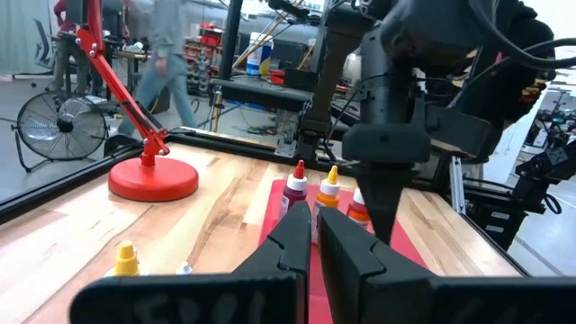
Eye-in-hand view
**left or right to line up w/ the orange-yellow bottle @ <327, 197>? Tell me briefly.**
Right, I think.

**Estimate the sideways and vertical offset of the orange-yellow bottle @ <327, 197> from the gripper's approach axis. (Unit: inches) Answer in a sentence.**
The gripper should go 1.6 inches right and 5.3 inches down.

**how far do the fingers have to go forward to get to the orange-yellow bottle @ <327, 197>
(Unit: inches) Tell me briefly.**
Roughly 11.2 inches ahead of the tips.

